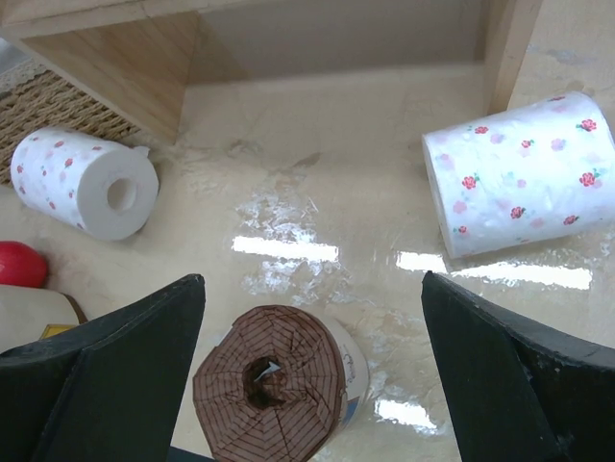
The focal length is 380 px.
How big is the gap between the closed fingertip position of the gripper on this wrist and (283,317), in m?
0.14

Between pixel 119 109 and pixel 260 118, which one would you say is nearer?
pixel 119 109

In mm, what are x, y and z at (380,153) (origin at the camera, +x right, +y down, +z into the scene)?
(70, -89, 406)

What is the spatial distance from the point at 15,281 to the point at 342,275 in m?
0.41

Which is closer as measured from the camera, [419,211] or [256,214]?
[419,211]

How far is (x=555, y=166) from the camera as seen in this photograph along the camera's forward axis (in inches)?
10.03

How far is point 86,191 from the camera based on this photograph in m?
0.39

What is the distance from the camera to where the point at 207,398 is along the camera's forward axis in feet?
0.92

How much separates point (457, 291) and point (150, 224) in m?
0.44

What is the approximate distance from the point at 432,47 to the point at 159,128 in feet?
1.10

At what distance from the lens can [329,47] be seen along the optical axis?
0.45 metres

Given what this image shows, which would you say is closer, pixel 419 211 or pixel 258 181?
pixel 419 211

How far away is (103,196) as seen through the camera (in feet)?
1.35

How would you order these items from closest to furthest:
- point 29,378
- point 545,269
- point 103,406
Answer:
point 29,378, point 103,406, point 545,269

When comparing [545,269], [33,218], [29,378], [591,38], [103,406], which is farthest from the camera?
[33,218]

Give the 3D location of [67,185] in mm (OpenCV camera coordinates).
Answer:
(-257, -54, 389)

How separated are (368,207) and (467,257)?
0.11 m

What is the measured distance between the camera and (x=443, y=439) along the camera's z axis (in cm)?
33.2

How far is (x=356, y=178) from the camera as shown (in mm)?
407

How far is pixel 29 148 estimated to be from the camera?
1.372 ft

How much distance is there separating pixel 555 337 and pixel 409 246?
296mm

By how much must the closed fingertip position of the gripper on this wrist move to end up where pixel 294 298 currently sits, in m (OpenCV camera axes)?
(-0.020, 0.047, 0.251)

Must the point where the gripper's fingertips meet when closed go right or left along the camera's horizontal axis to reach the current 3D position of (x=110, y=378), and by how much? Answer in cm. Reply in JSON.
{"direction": "left", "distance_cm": 4.4}

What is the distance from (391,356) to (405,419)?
0.06 m

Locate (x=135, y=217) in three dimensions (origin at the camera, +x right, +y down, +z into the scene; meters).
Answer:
(-0.220, -0.024, 0.460)

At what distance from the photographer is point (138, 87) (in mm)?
430

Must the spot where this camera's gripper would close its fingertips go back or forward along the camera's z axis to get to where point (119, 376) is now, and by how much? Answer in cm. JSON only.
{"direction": "back", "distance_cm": 6.2}
